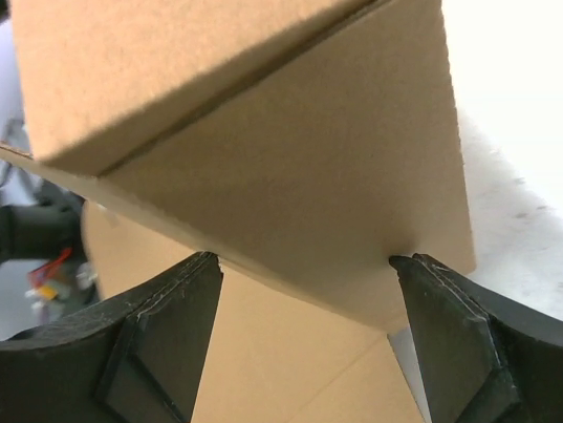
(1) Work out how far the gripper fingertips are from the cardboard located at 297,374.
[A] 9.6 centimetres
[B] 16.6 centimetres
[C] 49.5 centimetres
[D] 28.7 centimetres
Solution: B
